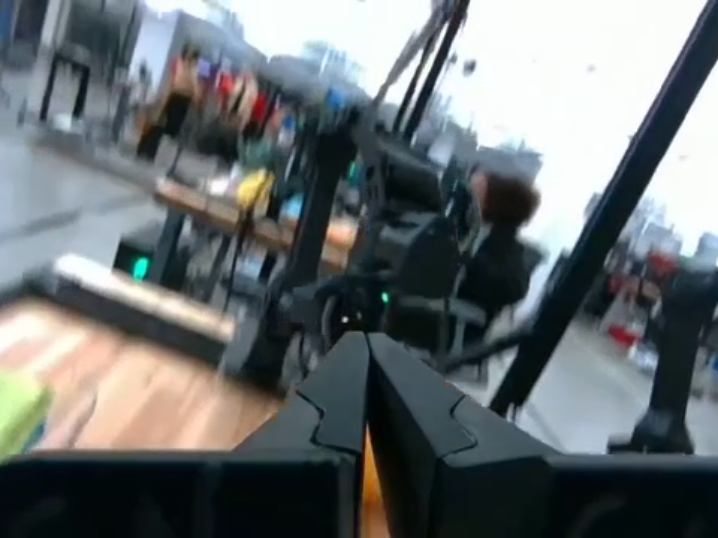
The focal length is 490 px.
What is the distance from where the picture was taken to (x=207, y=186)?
203.5cm

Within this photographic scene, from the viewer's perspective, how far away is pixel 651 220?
491.9 cm

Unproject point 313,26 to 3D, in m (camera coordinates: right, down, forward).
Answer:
(-0.442, -2.326, 4.617)

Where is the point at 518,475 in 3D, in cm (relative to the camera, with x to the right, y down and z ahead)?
(1.3, 1.8, 4.2)

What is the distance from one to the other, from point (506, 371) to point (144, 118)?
521.1cm

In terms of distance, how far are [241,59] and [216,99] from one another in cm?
47.4

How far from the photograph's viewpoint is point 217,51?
4753mm

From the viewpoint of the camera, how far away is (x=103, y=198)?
14.221 ft

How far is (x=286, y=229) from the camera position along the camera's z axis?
186.9cm

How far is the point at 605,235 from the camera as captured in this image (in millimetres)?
665

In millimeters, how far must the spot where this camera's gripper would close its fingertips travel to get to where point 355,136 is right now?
599

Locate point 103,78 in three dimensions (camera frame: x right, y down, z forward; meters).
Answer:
(-2.714, -2.030, 4.975)

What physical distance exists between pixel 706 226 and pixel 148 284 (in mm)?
4949

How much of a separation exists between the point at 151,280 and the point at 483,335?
144.0 centimetres

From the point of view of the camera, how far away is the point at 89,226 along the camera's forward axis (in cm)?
362.9

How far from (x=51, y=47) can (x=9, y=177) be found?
6.496ft

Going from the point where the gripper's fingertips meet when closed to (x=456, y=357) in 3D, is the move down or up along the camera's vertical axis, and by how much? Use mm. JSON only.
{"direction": "down", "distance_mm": 112}

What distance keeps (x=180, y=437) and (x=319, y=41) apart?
4.729 m

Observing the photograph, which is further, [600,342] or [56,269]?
[600,342]

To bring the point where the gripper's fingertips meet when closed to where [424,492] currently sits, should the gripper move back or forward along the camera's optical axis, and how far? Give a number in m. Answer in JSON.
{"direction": "back", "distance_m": 0.044}

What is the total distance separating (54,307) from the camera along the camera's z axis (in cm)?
69.8

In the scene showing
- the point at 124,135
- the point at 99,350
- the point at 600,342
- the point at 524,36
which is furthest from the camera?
the point at 600,342

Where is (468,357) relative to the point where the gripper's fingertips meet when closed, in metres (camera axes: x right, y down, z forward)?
(0.157, 0.111, 0.613)

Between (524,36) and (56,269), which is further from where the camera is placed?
(524,36)

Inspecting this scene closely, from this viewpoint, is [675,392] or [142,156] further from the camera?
[142,156]

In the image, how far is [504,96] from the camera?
4776 millimetres

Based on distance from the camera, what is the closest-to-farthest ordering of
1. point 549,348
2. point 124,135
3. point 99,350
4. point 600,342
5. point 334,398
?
point 334,398 → point 99,350 → point 549,348 → point 124,135 → point 600,342
